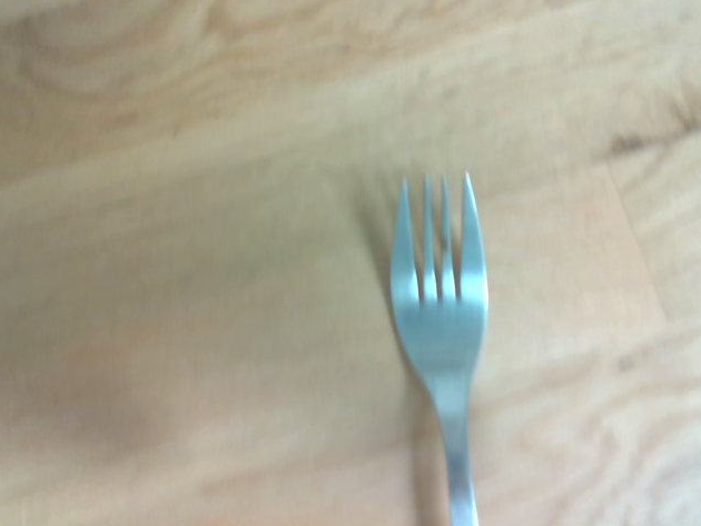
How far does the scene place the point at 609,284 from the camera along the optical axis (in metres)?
0.202

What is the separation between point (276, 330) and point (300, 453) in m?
0.036

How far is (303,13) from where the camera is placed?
8.42 inches

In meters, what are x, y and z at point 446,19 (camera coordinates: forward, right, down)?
(0.213, 0.030, -0.077)

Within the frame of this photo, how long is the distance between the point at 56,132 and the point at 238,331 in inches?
3.29

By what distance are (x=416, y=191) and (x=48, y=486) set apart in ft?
0.452

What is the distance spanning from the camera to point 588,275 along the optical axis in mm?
203

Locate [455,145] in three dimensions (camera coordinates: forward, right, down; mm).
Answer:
(208, 32, -36)

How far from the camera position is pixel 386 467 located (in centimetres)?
19.7

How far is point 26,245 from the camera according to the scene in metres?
0.205

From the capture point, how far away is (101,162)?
0.208 m

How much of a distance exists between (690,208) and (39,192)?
197 mm

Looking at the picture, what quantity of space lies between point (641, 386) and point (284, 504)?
0.109 m

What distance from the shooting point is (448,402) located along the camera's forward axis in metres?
0.195

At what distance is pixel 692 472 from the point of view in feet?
0.643

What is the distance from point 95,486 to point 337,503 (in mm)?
70

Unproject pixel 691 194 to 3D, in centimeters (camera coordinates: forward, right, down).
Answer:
(20.6, 10.3, -2.1)

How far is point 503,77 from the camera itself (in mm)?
210
